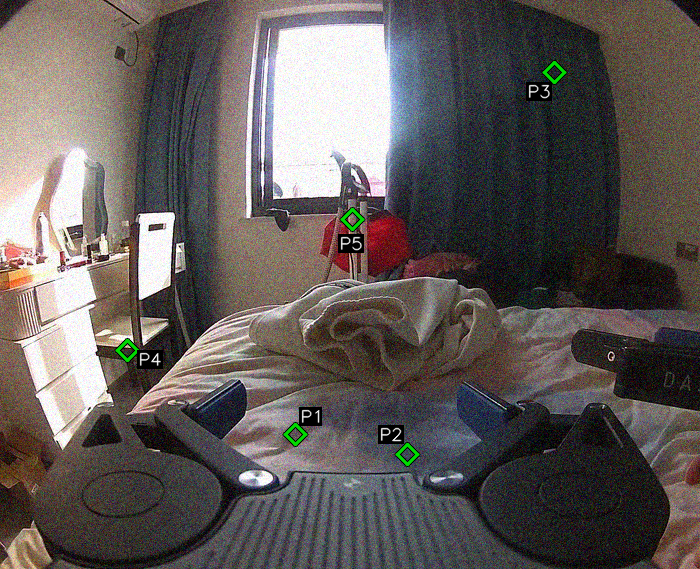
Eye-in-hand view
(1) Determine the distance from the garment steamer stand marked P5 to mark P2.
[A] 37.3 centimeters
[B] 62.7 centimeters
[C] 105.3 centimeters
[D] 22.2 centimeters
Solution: C
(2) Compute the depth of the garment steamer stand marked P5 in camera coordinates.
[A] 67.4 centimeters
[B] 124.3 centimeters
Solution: B
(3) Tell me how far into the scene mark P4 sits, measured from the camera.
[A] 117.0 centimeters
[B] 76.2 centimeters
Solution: A
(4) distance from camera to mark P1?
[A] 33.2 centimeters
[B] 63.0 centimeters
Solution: A
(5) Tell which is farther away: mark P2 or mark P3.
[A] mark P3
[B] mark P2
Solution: A
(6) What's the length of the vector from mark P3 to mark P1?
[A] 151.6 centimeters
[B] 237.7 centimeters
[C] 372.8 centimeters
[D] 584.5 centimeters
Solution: B
